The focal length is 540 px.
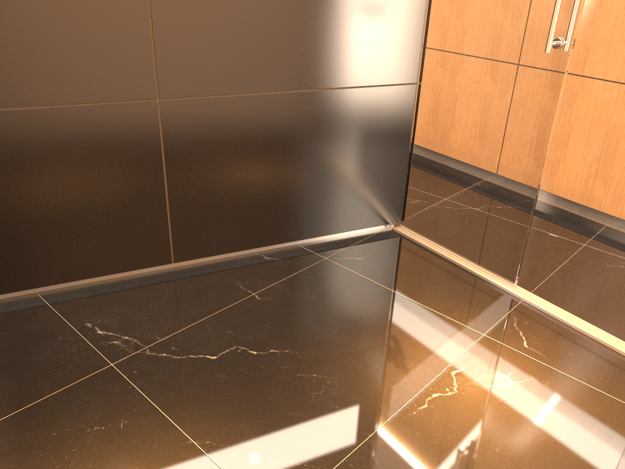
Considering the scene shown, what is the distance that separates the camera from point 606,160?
11.6ft

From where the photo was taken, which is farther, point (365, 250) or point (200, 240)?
point (365, 250)

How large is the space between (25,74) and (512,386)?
2.40 m

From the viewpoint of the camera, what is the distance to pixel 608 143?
3.50 meters

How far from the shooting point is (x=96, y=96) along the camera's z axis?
241cm

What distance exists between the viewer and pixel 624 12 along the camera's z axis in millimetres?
3242

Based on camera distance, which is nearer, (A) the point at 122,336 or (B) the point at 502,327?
(A) the point at 122,336

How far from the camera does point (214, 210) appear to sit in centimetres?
289

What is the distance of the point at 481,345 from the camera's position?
2462 mm

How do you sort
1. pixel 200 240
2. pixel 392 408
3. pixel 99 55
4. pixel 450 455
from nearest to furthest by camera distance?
pixel 450 455 < pixel 392 408 < pixel 99 55 < pixel 200 240

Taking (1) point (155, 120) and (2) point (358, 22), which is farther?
(2) point (358, 22)

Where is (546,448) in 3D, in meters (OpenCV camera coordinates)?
(0.84, 0.77, 1.94)

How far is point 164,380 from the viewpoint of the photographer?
2186mm

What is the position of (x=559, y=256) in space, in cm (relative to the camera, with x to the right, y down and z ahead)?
(150, 13, 327)

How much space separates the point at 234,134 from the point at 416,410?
1.58 metres

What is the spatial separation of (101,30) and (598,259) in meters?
2.97

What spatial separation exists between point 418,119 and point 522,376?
1.56 m

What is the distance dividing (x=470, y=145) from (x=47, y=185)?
6.95 feet

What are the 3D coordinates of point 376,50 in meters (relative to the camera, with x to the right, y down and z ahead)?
(0.34, -0.98, 2.91)

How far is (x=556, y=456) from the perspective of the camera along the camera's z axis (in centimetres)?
191

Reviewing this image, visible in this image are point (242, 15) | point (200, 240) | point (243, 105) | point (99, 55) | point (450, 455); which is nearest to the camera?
point (450, 455)

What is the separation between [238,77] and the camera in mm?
2645

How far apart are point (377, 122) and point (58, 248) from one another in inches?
71.5
